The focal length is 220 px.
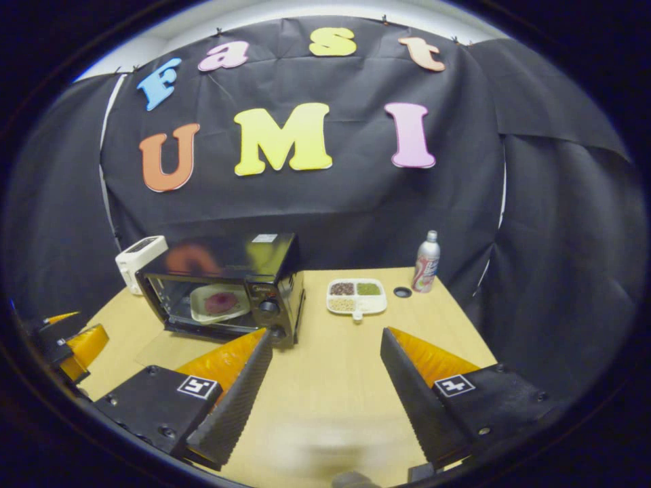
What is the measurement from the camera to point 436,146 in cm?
64.9

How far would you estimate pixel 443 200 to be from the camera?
72.4cm

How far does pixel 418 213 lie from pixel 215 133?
0.84 meters

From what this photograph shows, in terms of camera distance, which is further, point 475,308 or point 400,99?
point 475,308

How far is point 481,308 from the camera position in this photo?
2.599 ft

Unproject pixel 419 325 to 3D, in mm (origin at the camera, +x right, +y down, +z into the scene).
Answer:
(224, 218, 450)

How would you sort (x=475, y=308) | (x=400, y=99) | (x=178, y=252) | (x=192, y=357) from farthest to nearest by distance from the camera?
(x=475, y=308) → (x=400, y=99) → (x=178, y=252) → (x=192, y=357)

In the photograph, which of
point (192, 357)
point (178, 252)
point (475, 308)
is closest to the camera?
point (192, 357)

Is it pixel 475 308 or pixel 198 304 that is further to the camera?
pixel 475 308

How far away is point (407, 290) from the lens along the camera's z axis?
0.60 meters

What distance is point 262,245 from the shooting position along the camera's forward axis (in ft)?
1.54

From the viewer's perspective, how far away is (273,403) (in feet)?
0.88

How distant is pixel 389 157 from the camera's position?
684 millimetres

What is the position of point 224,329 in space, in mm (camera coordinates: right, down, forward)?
(-225, 213, 413)

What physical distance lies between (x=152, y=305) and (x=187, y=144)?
0.70 m

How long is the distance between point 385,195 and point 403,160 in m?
0.16

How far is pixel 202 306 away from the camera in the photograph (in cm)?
41.3

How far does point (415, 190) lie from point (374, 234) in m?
0.24

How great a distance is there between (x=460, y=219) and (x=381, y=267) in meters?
0.40

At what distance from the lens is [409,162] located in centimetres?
68.0

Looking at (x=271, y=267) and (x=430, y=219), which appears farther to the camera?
(x=430, y=219)

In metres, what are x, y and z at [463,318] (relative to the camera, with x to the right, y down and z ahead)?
(0.356, 0.214, 0.449)

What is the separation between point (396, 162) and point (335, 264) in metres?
0.49
